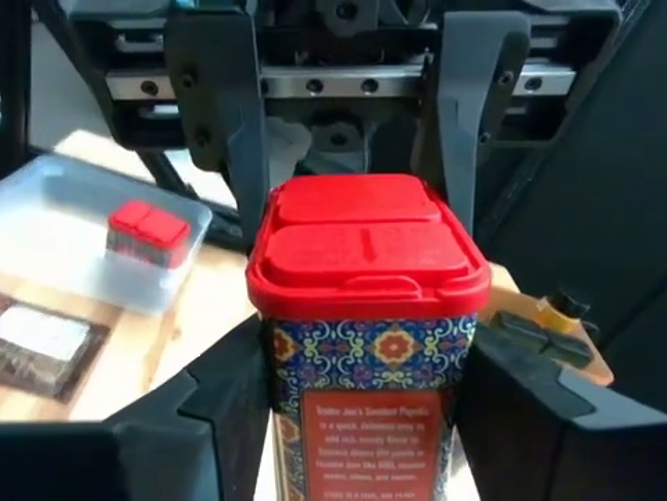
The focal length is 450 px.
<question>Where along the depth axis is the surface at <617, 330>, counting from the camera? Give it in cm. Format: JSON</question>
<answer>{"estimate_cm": 138.7}</answer>
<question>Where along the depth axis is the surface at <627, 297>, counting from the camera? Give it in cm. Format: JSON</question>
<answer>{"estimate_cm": 132.2}</answer>
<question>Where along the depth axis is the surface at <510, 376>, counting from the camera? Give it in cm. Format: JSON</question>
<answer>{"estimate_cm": 7.4}</answer>
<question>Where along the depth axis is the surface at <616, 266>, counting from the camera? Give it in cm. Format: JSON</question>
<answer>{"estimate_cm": 127.9}</answer>
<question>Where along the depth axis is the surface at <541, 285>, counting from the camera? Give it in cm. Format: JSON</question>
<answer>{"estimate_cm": 134.8}</answer>
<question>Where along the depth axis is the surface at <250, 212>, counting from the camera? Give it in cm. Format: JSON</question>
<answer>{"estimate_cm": 12.2}</answer>
